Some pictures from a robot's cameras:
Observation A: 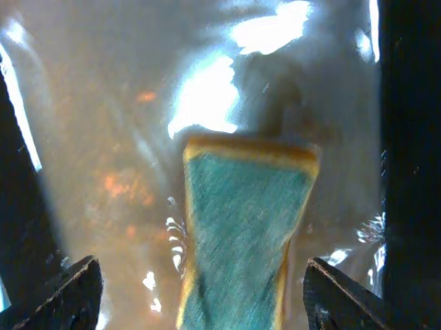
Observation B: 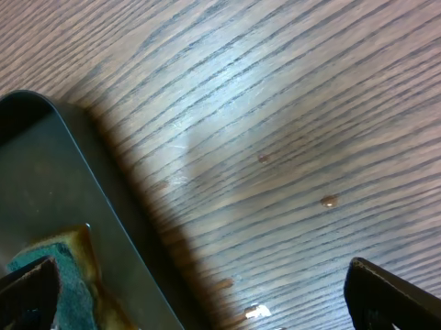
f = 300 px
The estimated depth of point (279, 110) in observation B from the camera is 18 cm.
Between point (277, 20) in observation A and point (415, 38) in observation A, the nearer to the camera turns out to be point (415, 38) in observation A.
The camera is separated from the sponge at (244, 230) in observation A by 13 cm.
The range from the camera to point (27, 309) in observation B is 8 cm.
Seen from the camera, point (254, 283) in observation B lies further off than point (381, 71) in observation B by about 3 cm.
